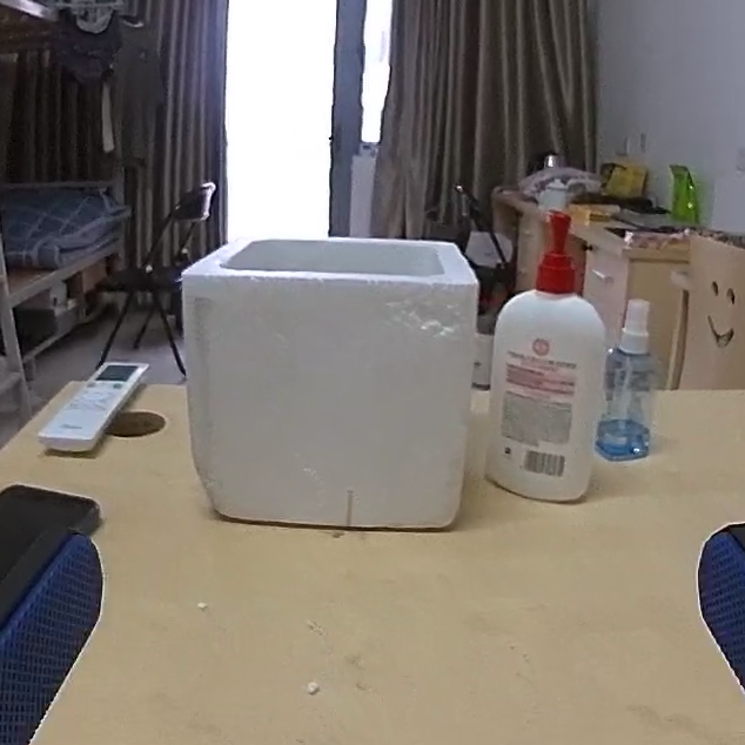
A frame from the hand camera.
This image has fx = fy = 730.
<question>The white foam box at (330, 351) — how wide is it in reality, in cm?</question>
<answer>About 16.9 cm across.</answer>
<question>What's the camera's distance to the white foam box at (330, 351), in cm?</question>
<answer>Maybe 41.5 cm.</answer>
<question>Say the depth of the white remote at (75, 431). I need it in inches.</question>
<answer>It's about 20.6 in away.</answer>
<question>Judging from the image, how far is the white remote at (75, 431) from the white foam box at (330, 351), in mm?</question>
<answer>About 250 mm apart.</answer>
